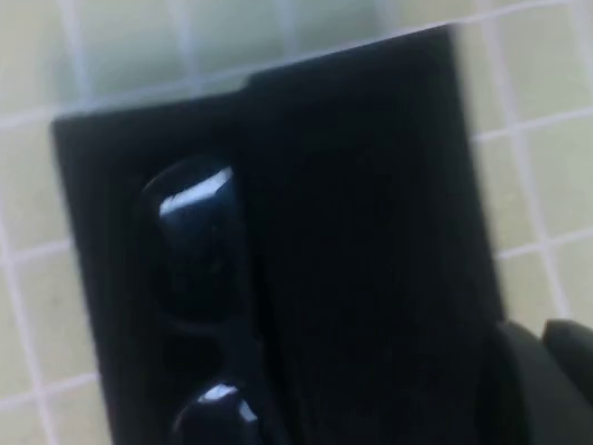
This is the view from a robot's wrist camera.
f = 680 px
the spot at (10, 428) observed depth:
26 cm
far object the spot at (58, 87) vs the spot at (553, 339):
the spot at (58, 87)
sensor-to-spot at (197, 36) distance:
29 cm
